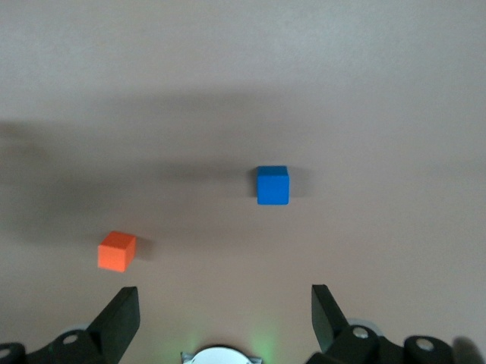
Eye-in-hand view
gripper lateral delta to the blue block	right by 2.3 inches
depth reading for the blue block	18.0 inches
